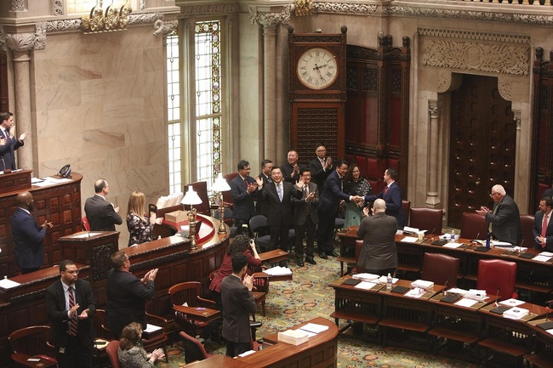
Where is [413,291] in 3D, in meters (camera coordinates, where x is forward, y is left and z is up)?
(13.00, -1.72, -1.34)

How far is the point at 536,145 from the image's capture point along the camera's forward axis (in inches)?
647

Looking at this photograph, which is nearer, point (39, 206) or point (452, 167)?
point (39, 206)

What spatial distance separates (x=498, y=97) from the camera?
57.0ft

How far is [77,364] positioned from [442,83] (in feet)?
29.5

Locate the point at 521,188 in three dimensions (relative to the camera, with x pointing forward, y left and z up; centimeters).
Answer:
(1681, -397, -7)

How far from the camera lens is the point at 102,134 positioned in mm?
16016

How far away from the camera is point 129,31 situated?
53.2 ft

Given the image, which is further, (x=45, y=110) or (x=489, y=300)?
(x=45, y=110)

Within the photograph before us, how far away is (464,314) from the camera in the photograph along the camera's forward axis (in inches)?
491

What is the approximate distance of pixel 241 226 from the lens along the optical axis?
1662cm

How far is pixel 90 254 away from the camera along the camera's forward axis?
1228 centimetres

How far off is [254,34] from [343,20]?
5.45 ft

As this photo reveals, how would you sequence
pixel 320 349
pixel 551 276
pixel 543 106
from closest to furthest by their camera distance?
pixel 320 349 → pixel 551 276 → pixel 543 106

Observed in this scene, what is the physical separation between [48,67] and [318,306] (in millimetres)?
5218

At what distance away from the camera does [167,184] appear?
17312 millimetres

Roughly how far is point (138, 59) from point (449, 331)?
6837mm

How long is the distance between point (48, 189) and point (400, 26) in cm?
724

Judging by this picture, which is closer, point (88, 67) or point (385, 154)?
point (88, 67)

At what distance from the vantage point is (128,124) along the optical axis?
16422mm

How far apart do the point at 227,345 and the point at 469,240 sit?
4.95 m

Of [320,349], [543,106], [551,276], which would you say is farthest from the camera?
[543,106]

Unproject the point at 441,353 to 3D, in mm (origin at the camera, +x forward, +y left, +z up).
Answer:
(12867, -2054, -2112)
